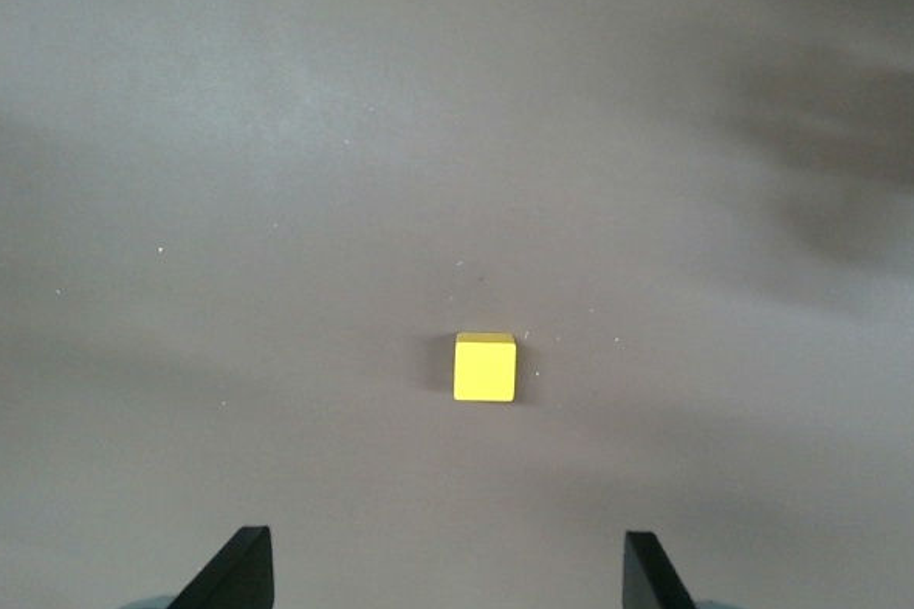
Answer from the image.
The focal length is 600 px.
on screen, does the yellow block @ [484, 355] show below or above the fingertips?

Above.

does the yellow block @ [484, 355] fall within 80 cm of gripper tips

Yep.

